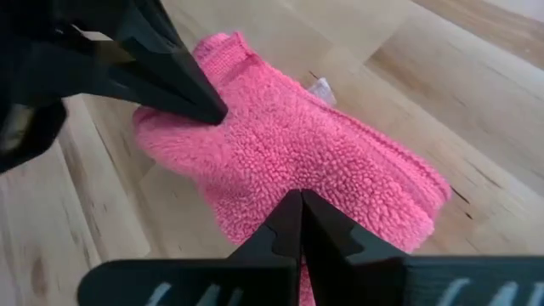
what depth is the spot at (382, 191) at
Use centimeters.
Around 11 cm.
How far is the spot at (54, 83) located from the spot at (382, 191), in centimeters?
Around 15 cm.
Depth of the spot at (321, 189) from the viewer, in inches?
Around 5 in.
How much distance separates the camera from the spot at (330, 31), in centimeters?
Around 17 cm.
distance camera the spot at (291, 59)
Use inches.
Around 7 in.
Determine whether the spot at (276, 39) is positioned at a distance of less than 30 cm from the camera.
Yes.
